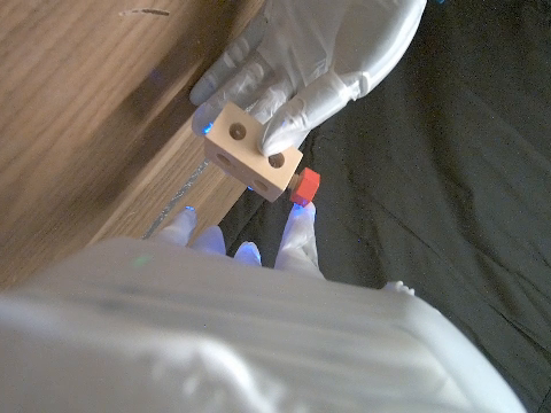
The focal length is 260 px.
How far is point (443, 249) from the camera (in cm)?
61.0
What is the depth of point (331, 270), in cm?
59.3
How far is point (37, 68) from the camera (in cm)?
13.4
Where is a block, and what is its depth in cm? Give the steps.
Location: (253, 149)
Edges: (213, 126), (289, 181)
Apparent size = sqrt((289 - 213)**2 + (181 - 126)**2) = 94 px
Physical size ~ 6.0 cm
Depth = focal length * physical size / apparent size = 260 * 6.0 / 94 = 16.6 cm
